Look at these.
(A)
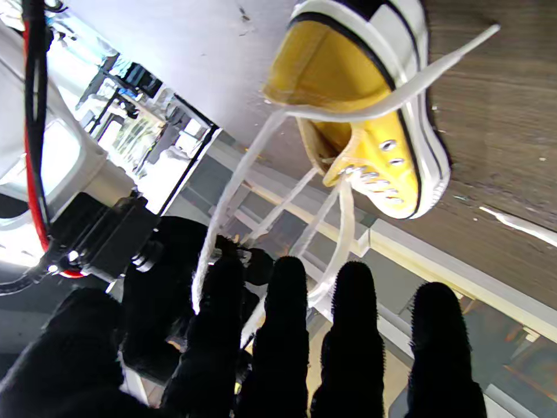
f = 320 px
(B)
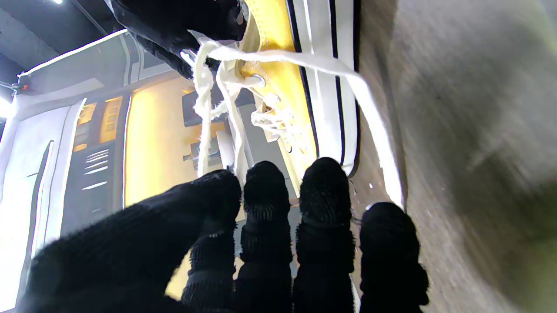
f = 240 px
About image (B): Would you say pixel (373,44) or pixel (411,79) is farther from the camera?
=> pixel (373,44)
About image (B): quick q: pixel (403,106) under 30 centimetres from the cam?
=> yes
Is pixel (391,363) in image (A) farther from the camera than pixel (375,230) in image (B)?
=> yes
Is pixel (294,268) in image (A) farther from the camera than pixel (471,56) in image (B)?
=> yes
